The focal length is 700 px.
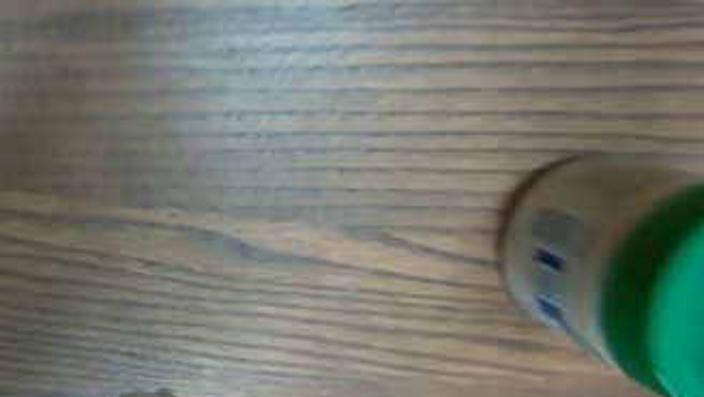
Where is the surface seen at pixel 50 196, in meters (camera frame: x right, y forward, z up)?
(-0.104, 0.229, 0.001)

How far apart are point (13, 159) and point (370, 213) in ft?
0.423

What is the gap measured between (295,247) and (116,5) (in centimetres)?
10.5

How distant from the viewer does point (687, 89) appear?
0.962ft

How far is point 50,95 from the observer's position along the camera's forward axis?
0.734ft

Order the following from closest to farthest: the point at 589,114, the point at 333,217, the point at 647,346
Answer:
the point at 647,346, the point at 333,217, the point at 589,114

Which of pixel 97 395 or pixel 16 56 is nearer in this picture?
pixel 16 56

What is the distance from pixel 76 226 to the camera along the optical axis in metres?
0.233

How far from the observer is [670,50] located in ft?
0.945

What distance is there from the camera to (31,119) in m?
0.223

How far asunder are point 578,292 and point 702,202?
45mm

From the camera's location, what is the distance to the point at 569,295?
0.243 m

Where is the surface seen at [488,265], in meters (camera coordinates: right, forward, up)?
(0.051, 0.282, -0.026)

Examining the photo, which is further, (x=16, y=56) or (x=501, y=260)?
(x=501, y=260)

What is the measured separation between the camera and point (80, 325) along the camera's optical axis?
239 millimetres

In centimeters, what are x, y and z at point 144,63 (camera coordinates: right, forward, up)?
(-7.1, 23.2, 4.6)

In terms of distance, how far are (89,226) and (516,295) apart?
16.3cm

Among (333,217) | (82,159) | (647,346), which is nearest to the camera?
(647,346)

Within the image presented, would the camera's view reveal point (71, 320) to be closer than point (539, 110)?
Yes

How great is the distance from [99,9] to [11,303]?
107 millimetres

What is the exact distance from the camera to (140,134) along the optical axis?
0.769ft

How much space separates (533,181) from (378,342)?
0.278 ft

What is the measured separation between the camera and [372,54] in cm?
25.4
